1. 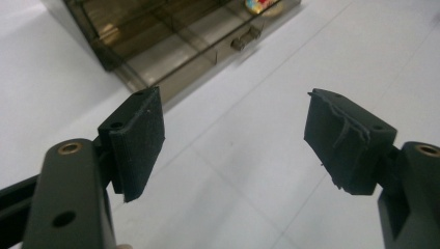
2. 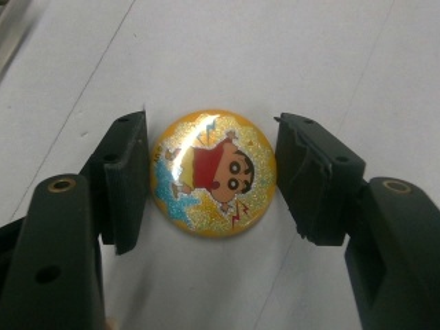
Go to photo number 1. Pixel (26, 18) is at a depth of 24.8 cm.
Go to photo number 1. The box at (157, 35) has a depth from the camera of 22.9 cm.
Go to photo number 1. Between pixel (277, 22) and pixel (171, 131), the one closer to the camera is pixel (171, 131).
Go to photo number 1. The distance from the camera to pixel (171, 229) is 14.9 cm.
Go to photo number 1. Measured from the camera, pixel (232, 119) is 19.3 cm away.
